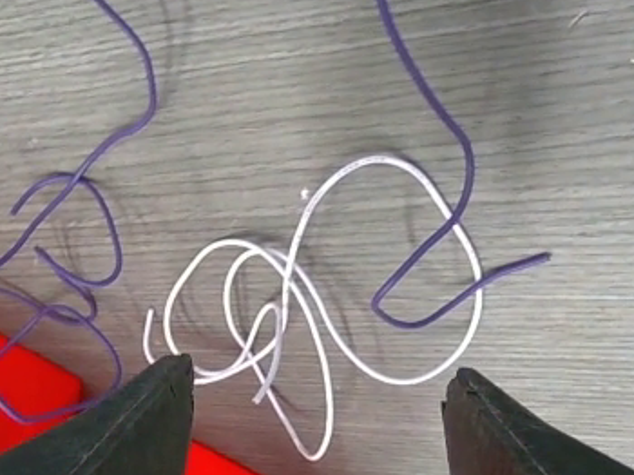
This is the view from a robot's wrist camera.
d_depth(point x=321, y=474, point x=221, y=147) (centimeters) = 5.6
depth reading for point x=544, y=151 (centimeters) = 18.1
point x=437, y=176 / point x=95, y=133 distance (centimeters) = 10.7
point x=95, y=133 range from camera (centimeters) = 22.4
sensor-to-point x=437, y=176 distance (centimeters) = 19.4
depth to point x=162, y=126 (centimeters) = 21.5
